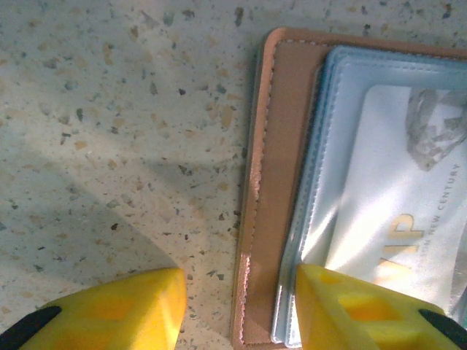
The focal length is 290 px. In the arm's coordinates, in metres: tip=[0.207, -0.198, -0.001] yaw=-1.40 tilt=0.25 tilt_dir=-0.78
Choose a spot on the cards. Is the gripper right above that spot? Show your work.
Cards: pixel (394, 219)
Where the gripper would land: (237, 278)
Offset right in the image ≈ 0.049 m
Offset up in the image ≈ 0.020 m
Image right, in the arm's axes = (cos(yaw), sin(yaw)) = (cos(-1.40), sin(-1.40)) = (0.170, -0.985)
Image up, in the arm's axes = (-sin(yaw), cos(yaw)) = (0.985, 0.170)
Move = offset right × image right + offset up × image up = 0.049 × (0.170, -0.985) + 0.020 × (0.985, 0.170) = (0.028, -0.045) m
Target = tip + move = (0.207, -0.198) + (0.028, -0.045) = (0.235, -0.243) m
Distance to move = √(0.028² + (-0.045)²) = 0.053 m
Lined up (within 0.02 m)? 0.053 ≥ 0.02, so no
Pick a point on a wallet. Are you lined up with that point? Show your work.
Wallet: pixel (266, 146)
Where the gripper would land: (237, 278)
Offset right in the image ≈ 0.008 m
Offset up in the image ≈ 0.044 m
Image right, in the arm's axes = (cos(yaw), sin(yaw)) = (cos(-1.40), sin(-1.40)) = (0.170, -0.985)
Image up, in the arm's axes = (-sin(yaw), cos(yaw)) = (0.985, 0.170)
Move = offset right × image right + offset up × image up = 0.008 × (0.170, -0.985) + 0.044 × (0.985, 0.170) = (0.045, 0.000) m
Target = tip + move = (0.207, -0.198) + (0.045, 0.000) = (0.252, -0.198) m
Distance to move = √(0.045² + 0.000²) = 0.045 m
Lined up (within 0.02 m)? 0.045 ≥ 0.02, so no
